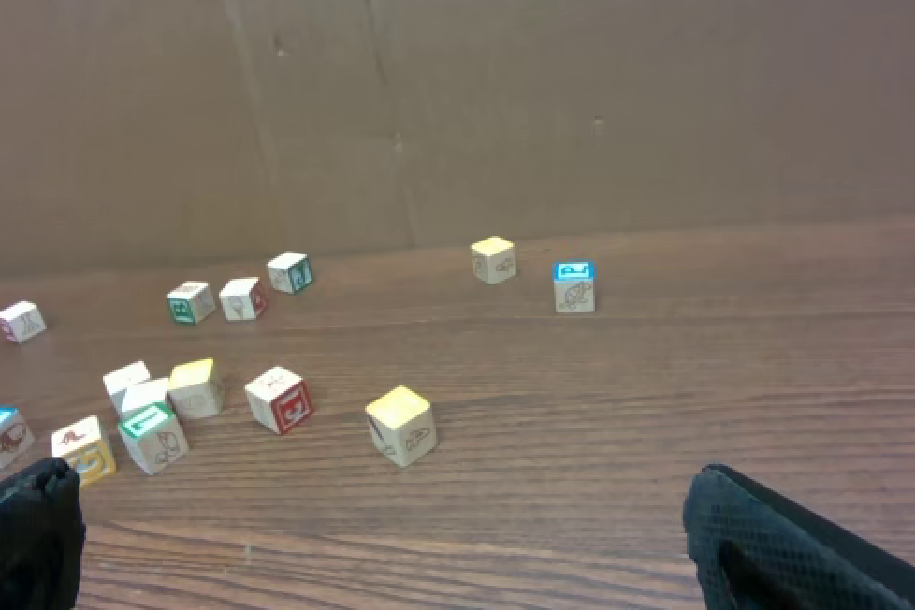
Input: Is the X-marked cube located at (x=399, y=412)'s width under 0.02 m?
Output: No
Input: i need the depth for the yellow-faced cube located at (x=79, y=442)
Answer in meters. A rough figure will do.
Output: 0.39 m
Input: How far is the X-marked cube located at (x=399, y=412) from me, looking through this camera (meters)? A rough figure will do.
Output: 0.36 m
